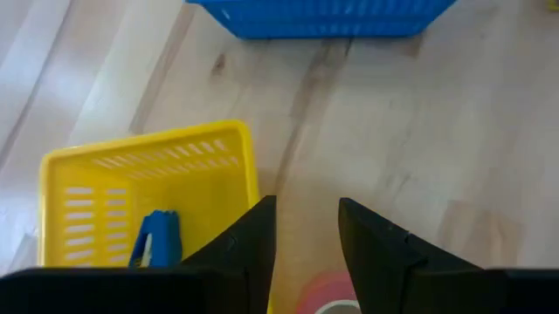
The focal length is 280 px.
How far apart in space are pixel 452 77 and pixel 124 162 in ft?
0.757

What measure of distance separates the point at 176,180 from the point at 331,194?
0.112 metres

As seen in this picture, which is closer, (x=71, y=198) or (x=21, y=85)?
(x=71, y=198)

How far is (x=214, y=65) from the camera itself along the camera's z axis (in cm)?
23.1

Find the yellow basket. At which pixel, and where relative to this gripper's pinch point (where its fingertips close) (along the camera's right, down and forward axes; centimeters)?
[148,201], offset (-11.0, 1.2, 10.1)

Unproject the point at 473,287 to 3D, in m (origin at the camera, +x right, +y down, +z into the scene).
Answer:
(0.028, 0.019, 0.040)

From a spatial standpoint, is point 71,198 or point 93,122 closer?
point 71,198

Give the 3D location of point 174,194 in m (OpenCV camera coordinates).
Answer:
(-0.080, 0.027, 0.210)

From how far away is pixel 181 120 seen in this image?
227 millimetres

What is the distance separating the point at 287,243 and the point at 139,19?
233mm

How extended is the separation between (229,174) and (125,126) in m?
0.104

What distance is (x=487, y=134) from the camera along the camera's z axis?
7.57 inches

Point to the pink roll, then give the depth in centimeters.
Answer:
(327, 292), 16.9 centimeters

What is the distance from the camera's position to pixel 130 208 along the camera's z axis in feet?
0.675

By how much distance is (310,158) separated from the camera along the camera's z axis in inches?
8.13

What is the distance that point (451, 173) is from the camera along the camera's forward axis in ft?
0.627

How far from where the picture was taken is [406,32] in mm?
195

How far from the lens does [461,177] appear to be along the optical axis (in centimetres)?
19.0
